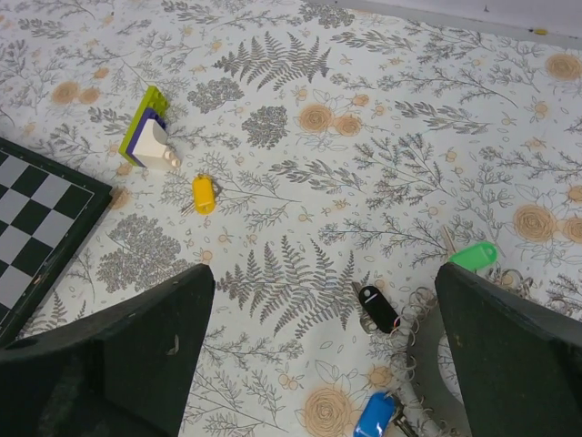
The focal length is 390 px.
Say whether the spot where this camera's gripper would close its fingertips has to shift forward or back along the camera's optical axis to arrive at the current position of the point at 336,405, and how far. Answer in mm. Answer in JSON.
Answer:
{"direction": "forward", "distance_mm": 192}

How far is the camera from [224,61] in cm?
53.4

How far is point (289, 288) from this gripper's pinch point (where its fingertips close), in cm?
24.8

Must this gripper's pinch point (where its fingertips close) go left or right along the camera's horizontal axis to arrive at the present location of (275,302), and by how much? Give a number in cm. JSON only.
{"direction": "left", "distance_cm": 2.8}

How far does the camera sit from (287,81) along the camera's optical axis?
1.631 feet

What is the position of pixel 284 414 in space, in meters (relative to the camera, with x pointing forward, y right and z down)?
(0.347, -0.005, 0.174)

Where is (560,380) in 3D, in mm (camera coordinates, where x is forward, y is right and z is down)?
(67, 49, 29)

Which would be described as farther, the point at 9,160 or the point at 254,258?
the point at 9,160

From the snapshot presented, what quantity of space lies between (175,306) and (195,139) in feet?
1.318

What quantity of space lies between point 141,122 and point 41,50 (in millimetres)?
280

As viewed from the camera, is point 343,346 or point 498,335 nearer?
point 498,335

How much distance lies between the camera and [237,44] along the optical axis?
1.776 feet

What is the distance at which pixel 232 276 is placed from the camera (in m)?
0.410

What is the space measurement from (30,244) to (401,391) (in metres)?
0.416

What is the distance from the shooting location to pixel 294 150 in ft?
1.492

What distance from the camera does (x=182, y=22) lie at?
0.581 meters

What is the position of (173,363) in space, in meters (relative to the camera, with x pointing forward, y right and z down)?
(0.114, -0.033, 0.041)

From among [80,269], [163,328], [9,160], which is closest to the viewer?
[163,328]

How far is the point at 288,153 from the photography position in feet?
1.491

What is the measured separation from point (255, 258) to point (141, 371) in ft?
1.038

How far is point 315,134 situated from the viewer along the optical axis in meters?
0.458

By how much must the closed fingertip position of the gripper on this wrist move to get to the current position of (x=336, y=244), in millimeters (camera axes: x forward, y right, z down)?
(250, 35, 6)

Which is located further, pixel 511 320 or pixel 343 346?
pixel 343 346

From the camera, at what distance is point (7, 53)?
0.632 meters

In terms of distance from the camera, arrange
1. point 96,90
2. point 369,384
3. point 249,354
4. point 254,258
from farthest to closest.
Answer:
point 96,90 → point 254,258 → point 249,354 → point 369,384

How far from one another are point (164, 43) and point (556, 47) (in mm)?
511

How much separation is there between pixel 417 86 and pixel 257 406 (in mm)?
385
